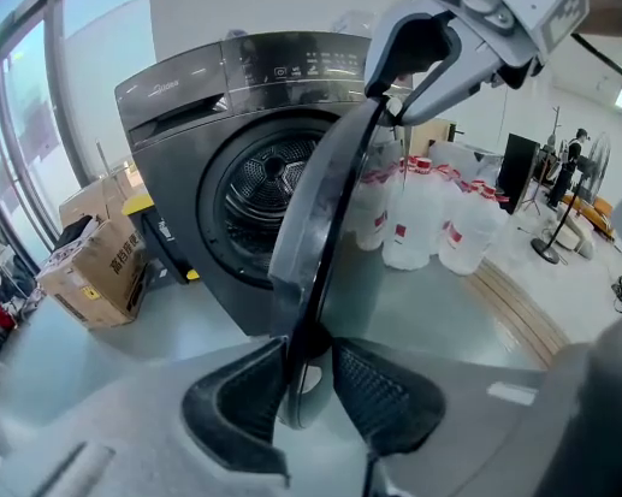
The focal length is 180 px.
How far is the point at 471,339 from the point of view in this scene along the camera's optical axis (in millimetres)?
620

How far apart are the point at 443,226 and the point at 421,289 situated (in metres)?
0.372

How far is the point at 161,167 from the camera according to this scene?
261 mm

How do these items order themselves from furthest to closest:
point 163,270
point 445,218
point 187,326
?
1. point 163,270
2. point 445,218
3. point 187,326

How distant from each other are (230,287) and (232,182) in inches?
11.32

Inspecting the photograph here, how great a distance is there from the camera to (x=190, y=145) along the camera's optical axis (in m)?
0.256

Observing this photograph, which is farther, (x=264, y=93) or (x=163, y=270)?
(x=163, y=270)

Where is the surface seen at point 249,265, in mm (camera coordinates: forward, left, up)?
(479, 167, -46)

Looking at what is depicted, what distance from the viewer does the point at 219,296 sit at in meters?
0.492

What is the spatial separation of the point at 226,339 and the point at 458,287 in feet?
3.905

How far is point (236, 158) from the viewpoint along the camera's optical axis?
30.3 cm

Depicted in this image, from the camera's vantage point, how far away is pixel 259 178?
0.357m

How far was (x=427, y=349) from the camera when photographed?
0.625 m

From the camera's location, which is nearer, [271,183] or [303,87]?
[303,87]

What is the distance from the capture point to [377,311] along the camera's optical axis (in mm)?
762

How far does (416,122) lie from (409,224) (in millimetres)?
693

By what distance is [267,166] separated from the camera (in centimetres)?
34.5

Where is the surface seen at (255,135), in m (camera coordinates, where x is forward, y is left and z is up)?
(0.286, 0.098, 0.201)

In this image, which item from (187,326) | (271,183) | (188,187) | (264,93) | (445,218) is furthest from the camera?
(445,218)

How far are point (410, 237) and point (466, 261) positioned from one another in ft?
1.513

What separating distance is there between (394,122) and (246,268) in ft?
1.494

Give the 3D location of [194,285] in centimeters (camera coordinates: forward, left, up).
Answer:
(92.3, 66.4, -21.2)

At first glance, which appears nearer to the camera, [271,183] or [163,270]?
[271,183]
